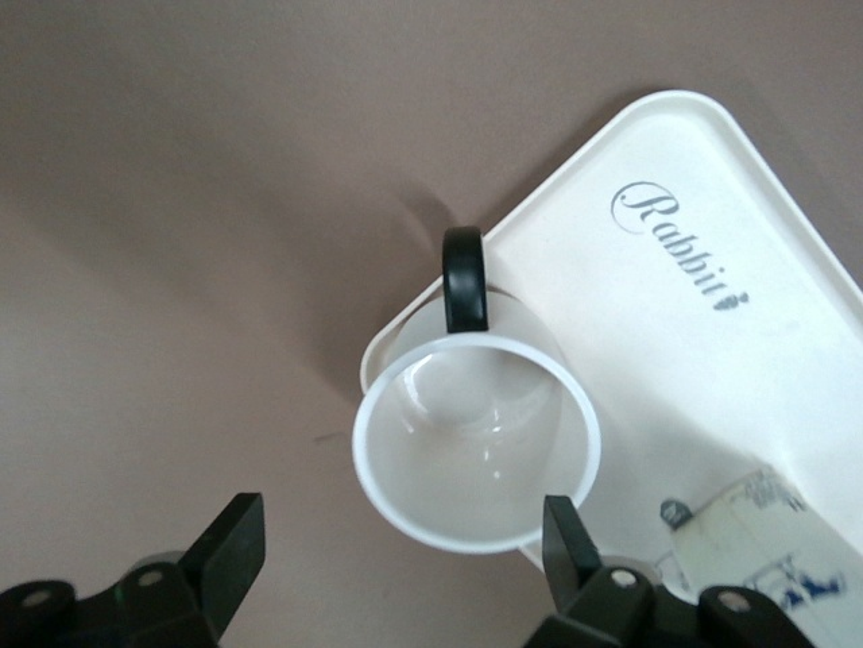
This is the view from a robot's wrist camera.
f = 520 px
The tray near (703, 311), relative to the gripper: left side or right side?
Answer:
Right.
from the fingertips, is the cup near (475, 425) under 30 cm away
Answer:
Yes.
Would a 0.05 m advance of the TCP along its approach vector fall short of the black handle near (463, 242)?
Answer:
No.
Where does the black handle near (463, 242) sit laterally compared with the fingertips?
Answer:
2.0 cm to the right.
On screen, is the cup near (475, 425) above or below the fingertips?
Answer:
Above.
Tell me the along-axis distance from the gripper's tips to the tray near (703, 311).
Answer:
10.6 cm.
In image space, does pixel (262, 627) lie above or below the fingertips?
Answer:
Below.
